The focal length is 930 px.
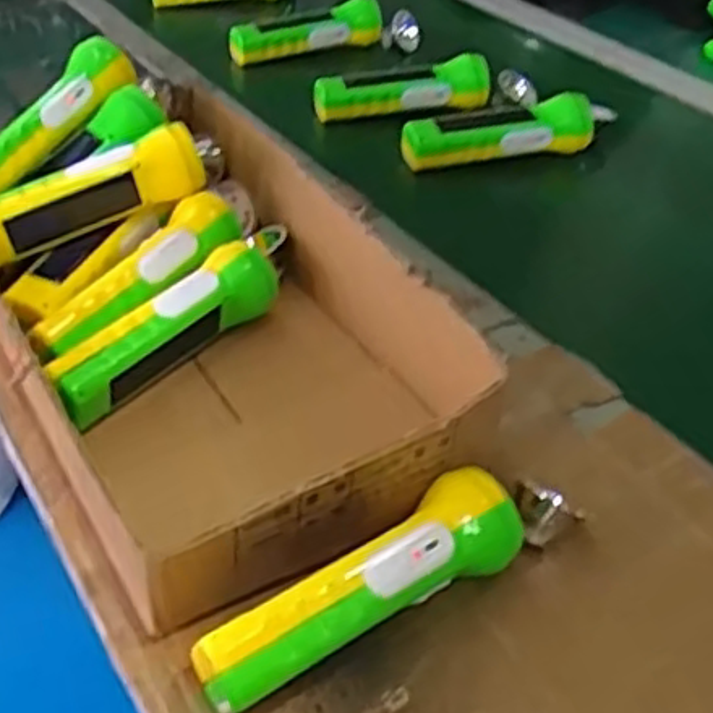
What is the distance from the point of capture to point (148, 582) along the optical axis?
42.3cm

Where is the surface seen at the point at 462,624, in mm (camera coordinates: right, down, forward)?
(50, 129, 470)

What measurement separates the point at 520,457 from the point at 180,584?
0.710 ft

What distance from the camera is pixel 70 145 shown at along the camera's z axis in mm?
654

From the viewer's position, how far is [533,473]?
21.31 inches

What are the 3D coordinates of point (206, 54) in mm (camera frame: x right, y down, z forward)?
(-221, -447, 1338)

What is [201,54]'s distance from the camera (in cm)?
133.8

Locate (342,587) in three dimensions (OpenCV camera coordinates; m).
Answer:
(-0.007, 0.103, 0.432)

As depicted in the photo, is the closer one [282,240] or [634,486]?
[634,486]

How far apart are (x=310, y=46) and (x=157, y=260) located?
0.487m

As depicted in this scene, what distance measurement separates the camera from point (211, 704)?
1.381ft

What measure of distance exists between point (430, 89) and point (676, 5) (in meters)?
0.510

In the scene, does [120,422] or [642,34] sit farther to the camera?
[642,34]

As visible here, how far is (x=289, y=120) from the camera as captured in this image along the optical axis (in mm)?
1069

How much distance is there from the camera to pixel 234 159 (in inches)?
27.68

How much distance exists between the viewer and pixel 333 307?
62.5 cm

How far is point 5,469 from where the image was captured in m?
1.294

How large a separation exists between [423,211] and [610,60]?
16.01 inches

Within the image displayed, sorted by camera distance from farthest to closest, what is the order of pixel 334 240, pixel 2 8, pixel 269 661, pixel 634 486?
pixel 2 8, pixel 334 240, pixel 634 486, pixel 269 661

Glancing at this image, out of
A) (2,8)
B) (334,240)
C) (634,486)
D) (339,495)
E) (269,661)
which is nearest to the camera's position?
(269,661)

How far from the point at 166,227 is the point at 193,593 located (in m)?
0.265

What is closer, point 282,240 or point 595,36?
point 282,240

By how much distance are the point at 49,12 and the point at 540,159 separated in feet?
2.006
